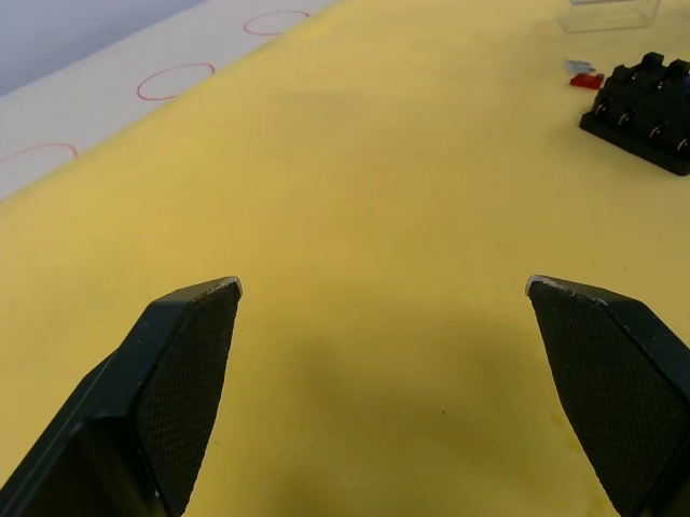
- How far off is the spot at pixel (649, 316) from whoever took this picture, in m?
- about 0.071 metres
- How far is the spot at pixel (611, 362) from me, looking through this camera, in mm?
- about 71 millimetres
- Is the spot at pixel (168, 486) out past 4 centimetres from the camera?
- yes
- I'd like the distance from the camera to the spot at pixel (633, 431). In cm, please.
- about 6.6 centimetres
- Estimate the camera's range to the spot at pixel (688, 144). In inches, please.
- about 8.0 inches
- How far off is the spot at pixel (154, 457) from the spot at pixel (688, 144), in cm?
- about 25.7 centimetres
